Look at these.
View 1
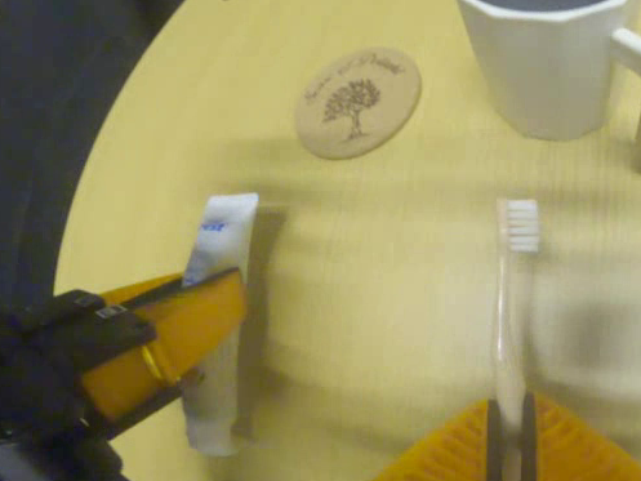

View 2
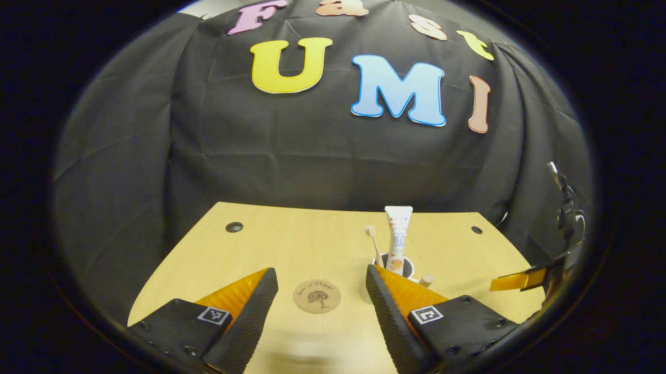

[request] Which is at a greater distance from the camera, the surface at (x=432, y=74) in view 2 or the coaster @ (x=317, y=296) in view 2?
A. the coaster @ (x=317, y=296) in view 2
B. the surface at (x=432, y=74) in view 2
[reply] B
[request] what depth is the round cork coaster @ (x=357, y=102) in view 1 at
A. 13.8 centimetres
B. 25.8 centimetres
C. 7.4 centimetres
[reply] B
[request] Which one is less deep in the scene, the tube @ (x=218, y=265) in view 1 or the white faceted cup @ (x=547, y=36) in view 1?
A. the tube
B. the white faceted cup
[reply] B
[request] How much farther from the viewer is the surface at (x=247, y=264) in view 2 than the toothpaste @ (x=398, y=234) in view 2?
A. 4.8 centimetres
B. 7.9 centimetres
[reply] A
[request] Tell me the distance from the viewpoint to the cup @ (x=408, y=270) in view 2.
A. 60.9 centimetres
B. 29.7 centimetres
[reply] B
